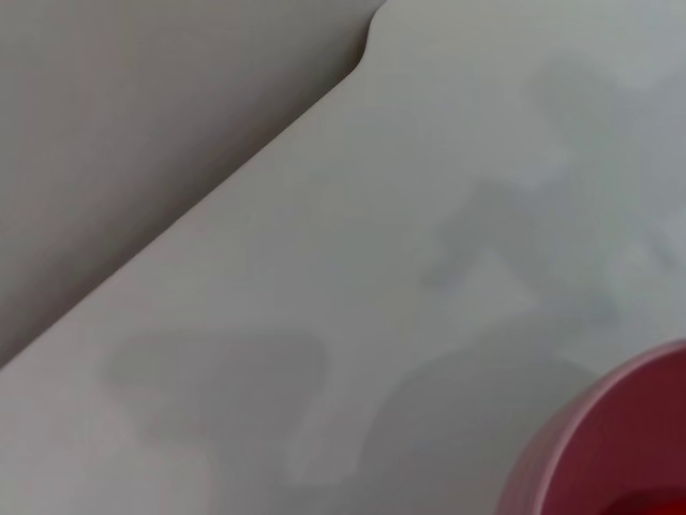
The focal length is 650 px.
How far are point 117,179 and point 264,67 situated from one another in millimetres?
107

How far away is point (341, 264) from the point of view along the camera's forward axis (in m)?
0.34

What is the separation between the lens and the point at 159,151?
1.153ft

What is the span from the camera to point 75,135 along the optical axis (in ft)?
0.99

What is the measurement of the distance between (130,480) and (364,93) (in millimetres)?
252

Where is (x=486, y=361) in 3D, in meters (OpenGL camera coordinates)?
(0.073, -0.049, -0.318)

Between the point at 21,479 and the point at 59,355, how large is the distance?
5.8 cm

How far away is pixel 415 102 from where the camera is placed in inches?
15.60

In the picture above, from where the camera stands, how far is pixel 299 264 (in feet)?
1.13

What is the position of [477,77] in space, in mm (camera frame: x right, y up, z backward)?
(87, 113, -405)

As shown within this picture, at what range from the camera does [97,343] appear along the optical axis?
325mm

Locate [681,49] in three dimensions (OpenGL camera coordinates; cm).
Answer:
(21.8, 13.3, -41.5)

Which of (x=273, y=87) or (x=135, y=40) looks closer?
(x=135, y=40)

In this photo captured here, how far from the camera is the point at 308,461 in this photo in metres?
0.30

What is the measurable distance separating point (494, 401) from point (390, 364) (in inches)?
2.02

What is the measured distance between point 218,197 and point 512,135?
0.572 feet

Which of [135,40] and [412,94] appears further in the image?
[412,94]

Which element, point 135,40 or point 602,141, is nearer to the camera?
point 135,40

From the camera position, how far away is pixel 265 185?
36.9cm

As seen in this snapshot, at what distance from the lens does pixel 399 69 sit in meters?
0.41

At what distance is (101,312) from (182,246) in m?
0.05
